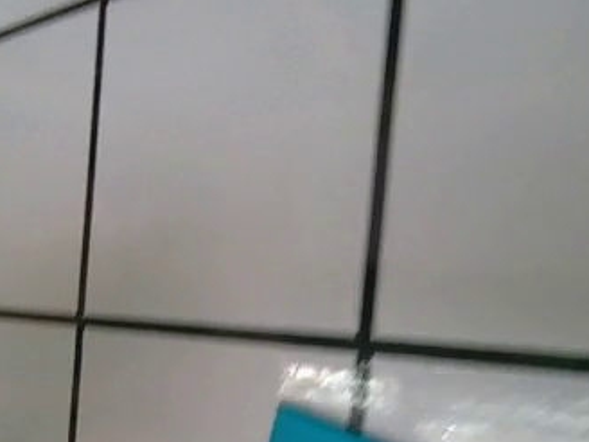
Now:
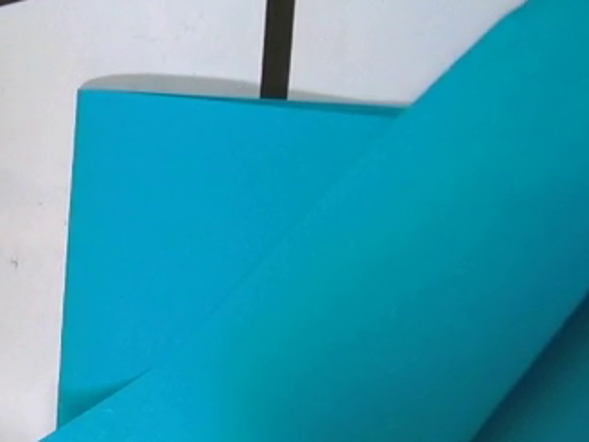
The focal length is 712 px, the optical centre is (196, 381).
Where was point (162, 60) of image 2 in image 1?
[296, 393]
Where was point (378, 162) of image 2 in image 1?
out of view
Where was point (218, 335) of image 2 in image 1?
out of view
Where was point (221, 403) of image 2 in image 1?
out of view
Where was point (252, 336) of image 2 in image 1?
out of view
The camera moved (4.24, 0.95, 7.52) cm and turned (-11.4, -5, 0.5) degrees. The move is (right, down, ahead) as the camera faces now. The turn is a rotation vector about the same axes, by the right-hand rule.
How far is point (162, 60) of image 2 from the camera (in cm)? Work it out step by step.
Match in image 1: (296, 393)
Lens distortion: small
With the camera's turn undone = (296, 393) rotated by (11.4, 5, -0.5) degrees = (362, 248)
Shift in x = 362 − 162 = 200 px
Pixels from centre = 362 − 196 = 166 px
Depth = (focal length × move right − pixels from centre × move ahead) ÷ shift = (712 × 4.24 − 166 × 7.52) ÷ 200 = (3018.88 − 1248.32) ÷ 200 = 1770.56 ÷ 200 = 8.9 cm
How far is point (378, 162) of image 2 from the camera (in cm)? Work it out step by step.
Match in image 1: out of view, so can't triangulate
Estimated depth ≈ 6.7 cm
